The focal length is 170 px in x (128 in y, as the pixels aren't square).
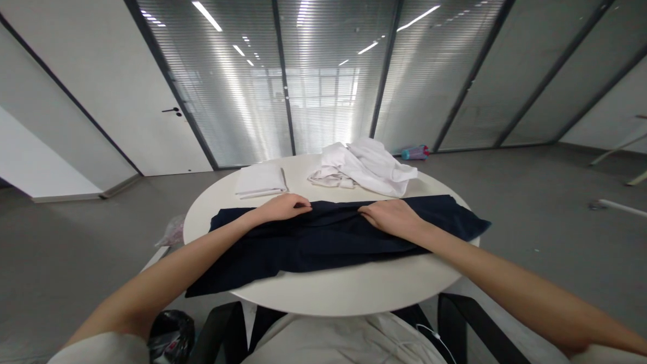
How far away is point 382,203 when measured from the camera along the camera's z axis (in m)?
0.33

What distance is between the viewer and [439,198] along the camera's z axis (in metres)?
0.51

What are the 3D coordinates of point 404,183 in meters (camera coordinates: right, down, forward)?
(0.232, 0.006, 0.524)

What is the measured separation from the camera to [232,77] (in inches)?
119.57

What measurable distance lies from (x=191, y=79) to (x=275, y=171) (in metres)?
1.95

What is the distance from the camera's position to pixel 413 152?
2566 mm

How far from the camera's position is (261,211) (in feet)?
1.06

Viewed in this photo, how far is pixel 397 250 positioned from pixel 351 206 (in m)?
0.18

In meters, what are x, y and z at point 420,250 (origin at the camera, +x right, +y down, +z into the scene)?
(0.171, 0.162, 0.321)

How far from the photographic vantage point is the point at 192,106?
1.78 meters

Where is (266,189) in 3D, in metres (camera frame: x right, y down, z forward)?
(-0.181, 0.034, 0.535)

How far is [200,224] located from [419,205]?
56.3cm

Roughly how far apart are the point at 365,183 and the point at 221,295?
1.697ft

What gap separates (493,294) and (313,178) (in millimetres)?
488

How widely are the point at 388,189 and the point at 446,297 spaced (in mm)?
362

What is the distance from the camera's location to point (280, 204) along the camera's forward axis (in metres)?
0.34

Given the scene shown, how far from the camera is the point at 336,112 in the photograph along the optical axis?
677.7cm

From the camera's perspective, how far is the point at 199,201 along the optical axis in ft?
1.62
